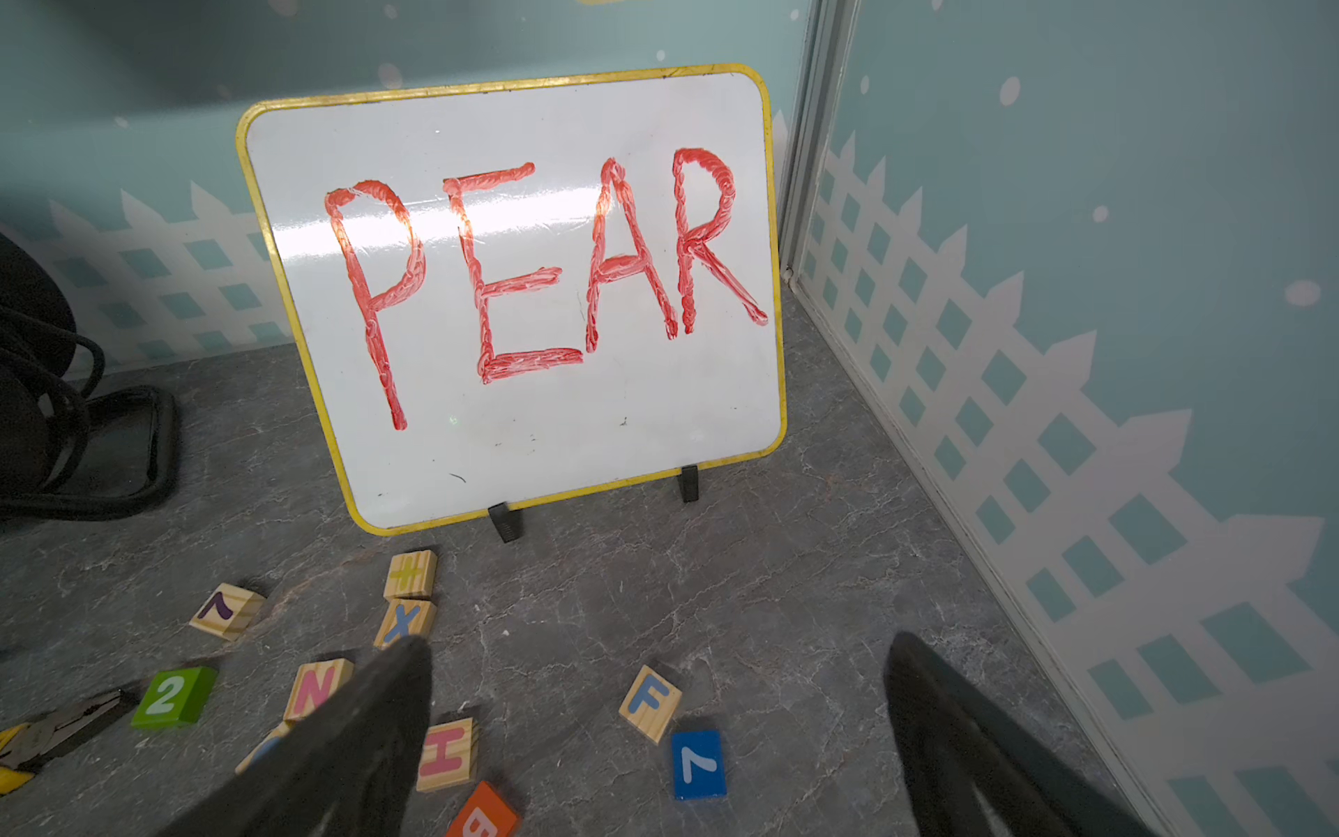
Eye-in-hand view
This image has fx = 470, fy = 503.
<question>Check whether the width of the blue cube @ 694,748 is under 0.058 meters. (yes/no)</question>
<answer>Yes.</answer>
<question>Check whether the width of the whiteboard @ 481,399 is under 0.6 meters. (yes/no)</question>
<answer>Yes.</answer>
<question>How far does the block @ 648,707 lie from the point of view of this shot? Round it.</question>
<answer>Somewhere near 30 centimeters.</answer>
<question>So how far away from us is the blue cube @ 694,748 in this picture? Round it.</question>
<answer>Approximately 28 centimeters.</answer>
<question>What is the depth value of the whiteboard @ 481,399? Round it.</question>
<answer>Maybe 35 centimeters.</answer>
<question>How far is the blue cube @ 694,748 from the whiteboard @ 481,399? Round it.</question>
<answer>Approximately 26 centimeters.</answer>
